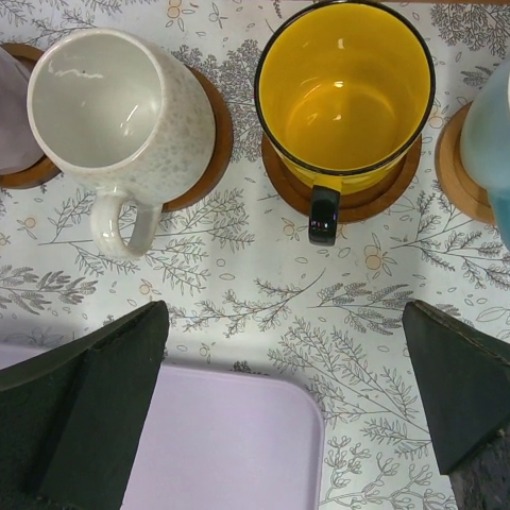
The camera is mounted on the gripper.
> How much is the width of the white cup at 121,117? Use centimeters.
9.2
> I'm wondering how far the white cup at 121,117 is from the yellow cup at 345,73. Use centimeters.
15.5
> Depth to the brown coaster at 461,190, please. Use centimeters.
28.0
